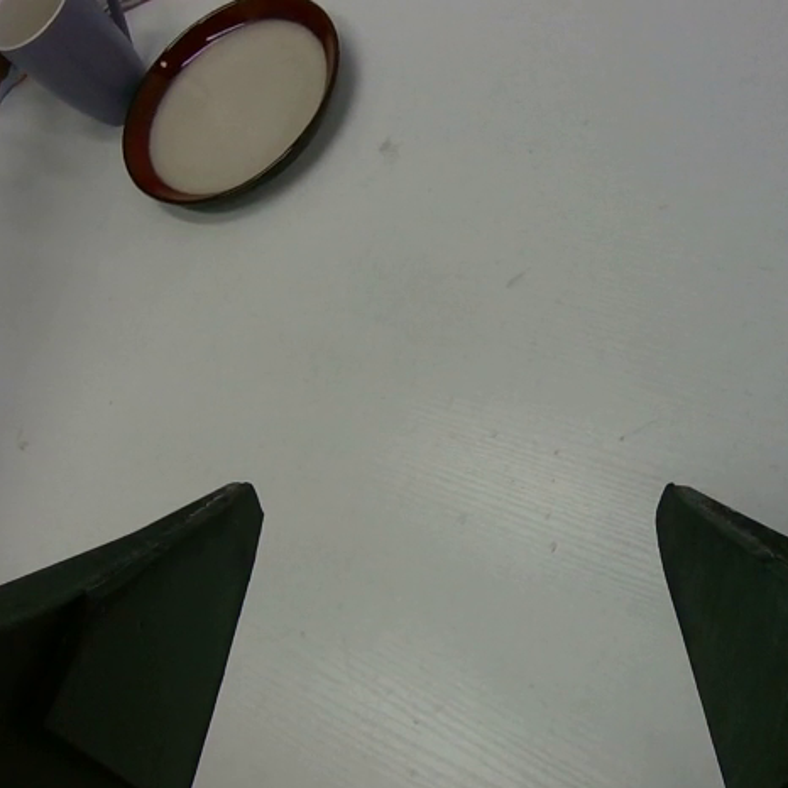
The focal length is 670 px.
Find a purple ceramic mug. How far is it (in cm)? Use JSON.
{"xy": [63, 43], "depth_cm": 50.6}
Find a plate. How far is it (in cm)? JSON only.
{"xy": [229, 105], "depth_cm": 54.3}
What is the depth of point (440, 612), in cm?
35.4
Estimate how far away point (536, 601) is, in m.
0.34
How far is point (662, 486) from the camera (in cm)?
33.5
